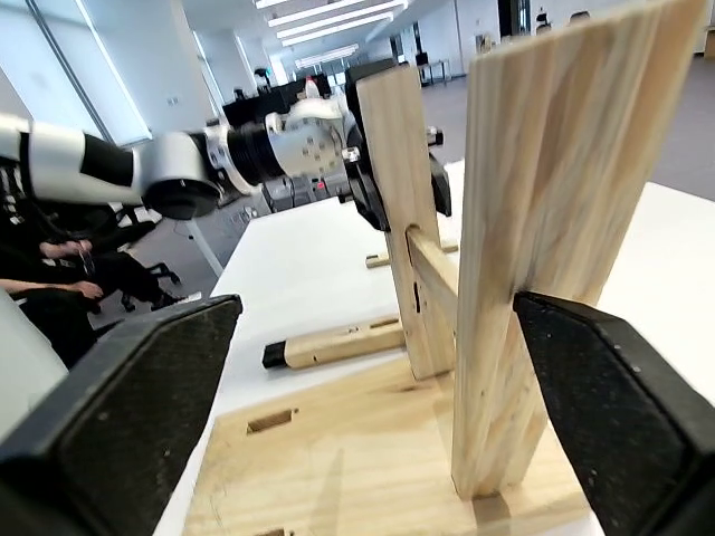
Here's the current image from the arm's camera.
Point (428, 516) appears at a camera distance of 19.2 cm.
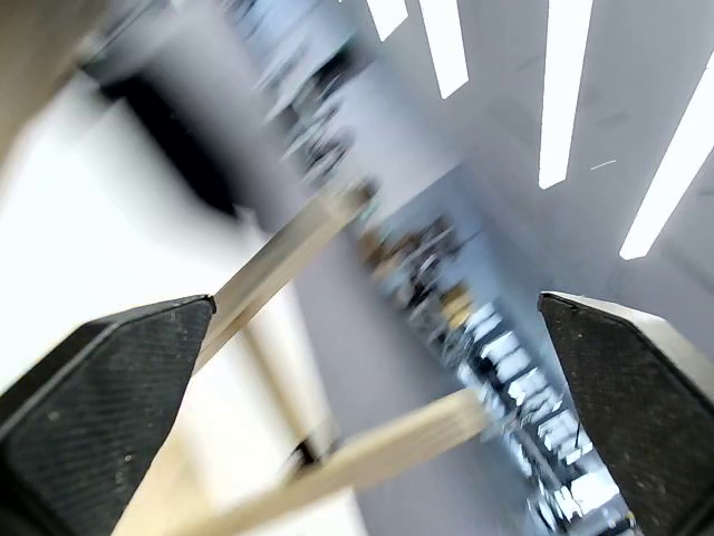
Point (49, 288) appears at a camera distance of 27.8 cm.
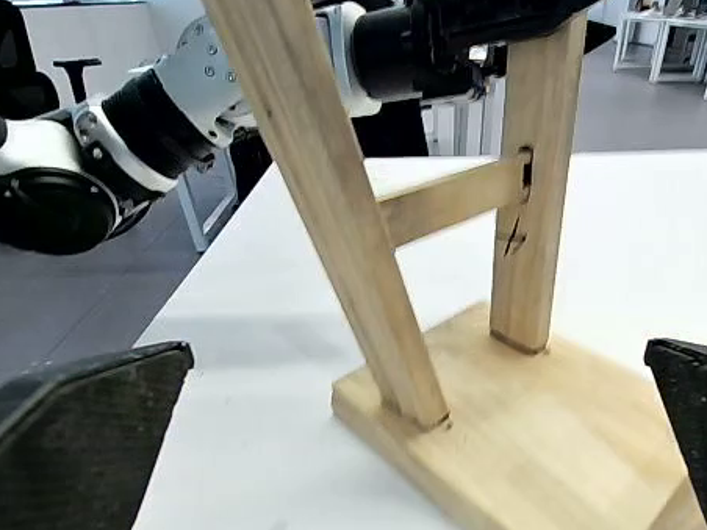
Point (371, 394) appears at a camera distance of 27.3 cm.
